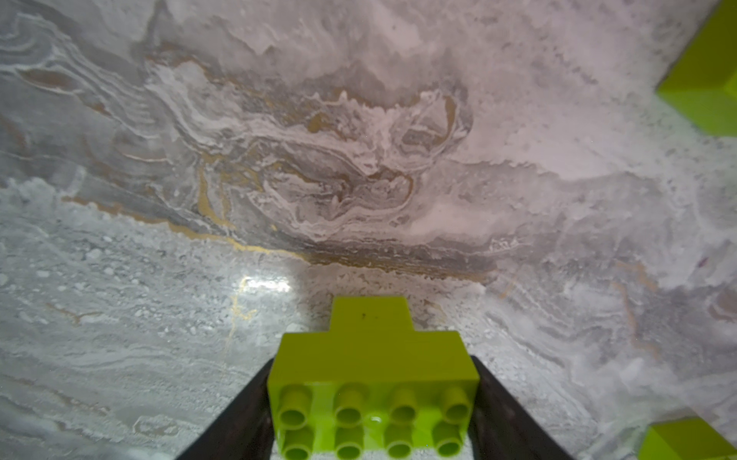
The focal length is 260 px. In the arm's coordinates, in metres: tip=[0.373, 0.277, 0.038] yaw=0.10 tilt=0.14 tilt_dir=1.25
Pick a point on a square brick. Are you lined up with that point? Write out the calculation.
Square brick: pixel (370, 315)
Going straight down, the gripper lands at: (370, 372)
Error right in the image: about 0.000 m
Error up in the image: about 0.014 m
Image right, in the arm's axes = (cos(yaw), sin(yaw)) = (cos(0.10), sin(0.10)) = (0.995, 0.100)
Image up, in the arm's axes = (-sin(yaw), cos(yaw)) = (-0.100, 0.995)
Move = error right * image right + error up * image up = 0.000 * (0.995, 0.100) + 0.014 * (-0.100, 0.995) = (-0.001, 0.014) m
Target = tip + move = (0.373, 0.277) + (-0.001, 0.014) = (0.372, 0.291) m
Length of the move = sqrt((-0.001)^2 + 0.014^2) = 0.014 m
Lined up (within 0.02 m)? 0.014 < 0.02, so yes
